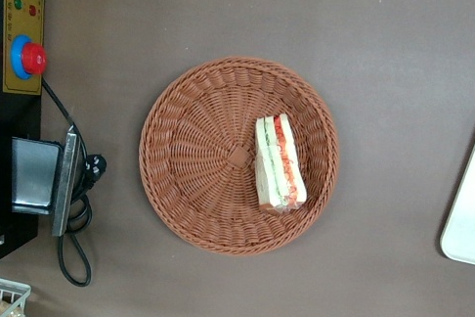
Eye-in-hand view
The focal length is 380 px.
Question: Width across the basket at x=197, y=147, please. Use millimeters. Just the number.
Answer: 289

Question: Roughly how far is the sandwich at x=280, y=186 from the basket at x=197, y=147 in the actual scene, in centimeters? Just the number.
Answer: 16.2

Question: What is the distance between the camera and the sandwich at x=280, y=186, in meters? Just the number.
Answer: 0.503

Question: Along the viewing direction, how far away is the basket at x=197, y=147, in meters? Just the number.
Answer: 0.593

